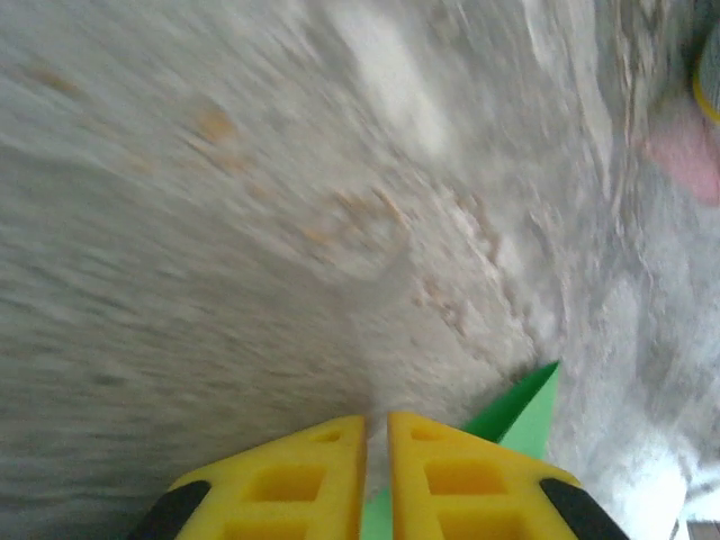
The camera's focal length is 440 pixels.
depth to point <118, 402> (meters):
0.058
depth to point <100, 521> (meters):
0.061
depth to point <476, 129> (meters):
0.091
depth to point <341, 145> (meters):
0.070
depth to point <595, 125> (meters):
0.124
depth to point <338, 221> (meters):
0.074
